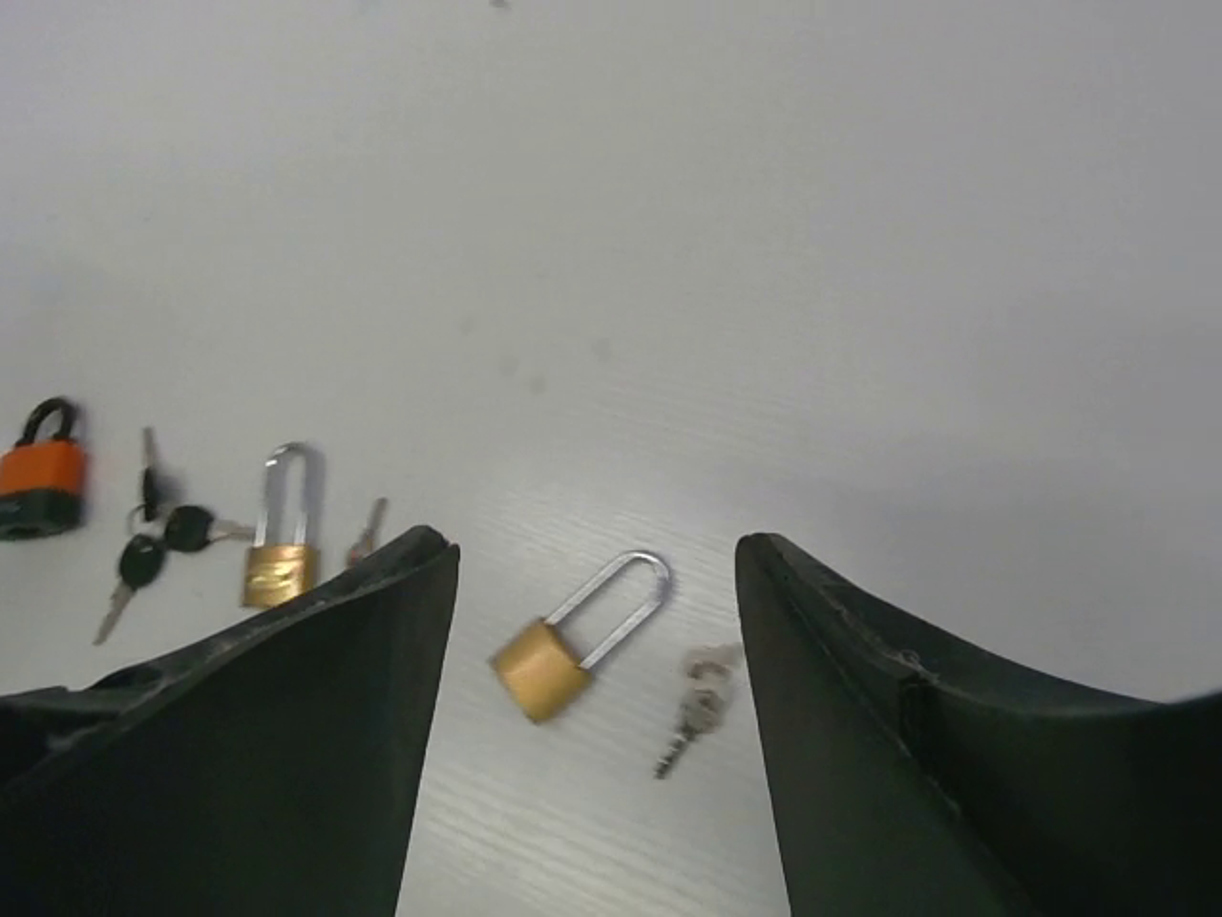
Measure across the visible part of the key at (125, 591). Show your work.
True size ~ 5.3 cm
Opposite edges: (99, 645), (152, 539)
Size in the image = sqrt((152 - 99)**2 + (645 - 539)**2) = 119 px
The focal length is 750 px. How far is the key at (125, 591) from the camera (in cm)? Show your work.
Distance = focal length * true size / size in the image = 750 * 5.3 / 119 = 33.4 cm
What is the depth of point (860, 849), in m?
0.08
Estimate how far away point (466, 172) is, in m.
0.36
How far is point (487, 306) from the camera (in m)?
0.34
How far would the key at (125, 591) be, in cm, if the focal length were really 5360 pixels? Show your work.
Distance = focal length * true size / size in the image = 5360 * 5.3 / 119 = 238.7 cm
